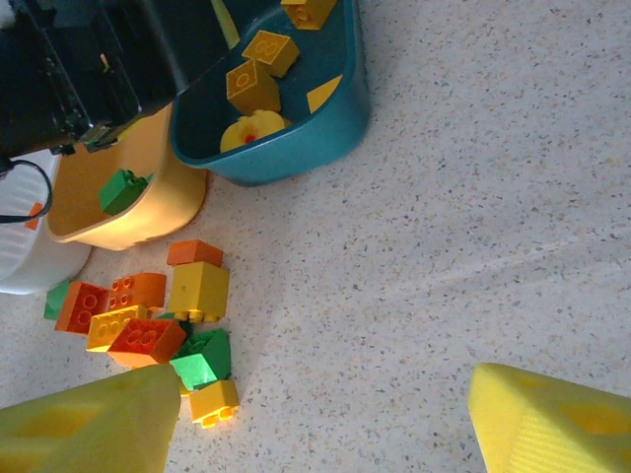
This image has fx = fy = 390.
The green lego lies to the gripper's left.
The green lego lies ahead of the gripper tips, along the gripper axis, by 29 cm.
